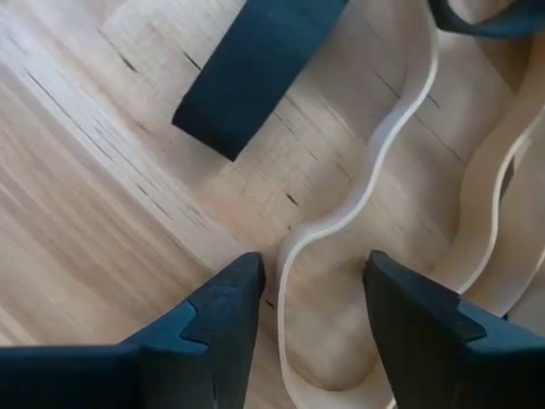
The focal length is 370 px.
**Compute the lateral displacement of the dark strip at pixel [277, 33] from the center of the fingertips. Answer in a sentence.**
The lateral offset of the dark strip at pixel [277, 33] from the gripper fingertips is 1.1 cm left.

**wrist camera: gripper needs up or down to point at the dark strip at pixel [277, 33]? Answer in a sentence.**
To face the dark strip at pixel [277, 33] head-on, the arm should shift in its camera frame up.

